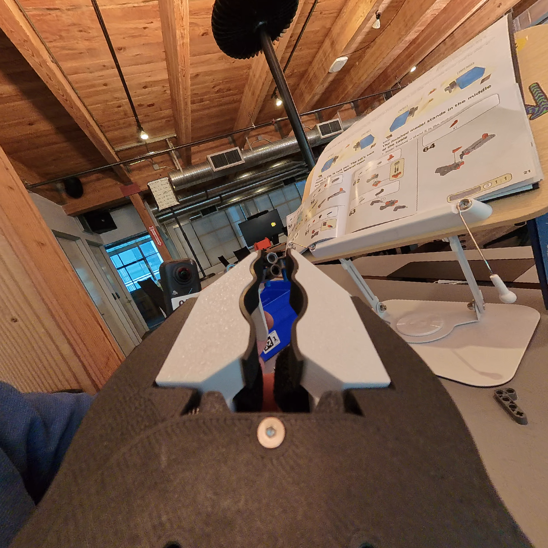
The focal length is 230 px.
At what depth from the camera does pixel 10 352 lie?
495mm

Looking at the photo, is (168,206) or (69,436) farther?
(168,206)

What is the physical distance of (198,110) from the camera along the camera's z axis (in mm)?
3847

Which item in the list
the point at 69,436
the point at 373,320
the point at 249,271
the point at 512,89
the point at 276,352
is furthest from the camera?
the point at 276,352

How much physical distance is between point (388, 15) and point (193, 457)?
18.999 feet

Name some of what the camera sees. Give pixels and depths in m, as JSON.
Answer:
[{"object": "white book stand", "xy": [444, 326], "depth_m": 0.327}, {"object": "dark grey beam", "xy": [510, 405], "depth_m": 0.201}, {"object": "open instruction booklet", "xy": [430, 154], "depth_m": 0.274}, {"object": "blue bin", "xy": [280, 305], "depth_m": 0.457}]

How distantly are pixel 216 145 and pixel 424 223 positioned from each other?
554.4 cm

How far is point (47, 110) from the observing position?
8.926 ft

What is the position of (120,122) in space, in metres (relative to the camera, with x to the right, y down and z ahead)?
(-2.292, -2.262, 3.422)

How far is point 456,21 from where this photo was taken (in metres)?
3.913

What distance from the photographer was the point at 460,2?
375.9 cm

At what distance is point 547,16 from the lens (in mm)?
3665

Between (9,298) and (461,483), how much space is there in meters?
0.752

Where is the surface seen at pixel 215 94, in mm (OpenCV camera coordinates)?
(-937, -2873, 3671)

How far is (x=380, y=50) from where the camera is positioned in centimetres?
403.6

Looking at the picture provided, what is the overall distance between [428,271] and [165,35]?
139.21 inches

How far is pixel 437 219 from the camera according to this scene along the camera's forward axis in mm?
234

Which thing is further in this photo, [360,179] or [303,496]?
[360,179]
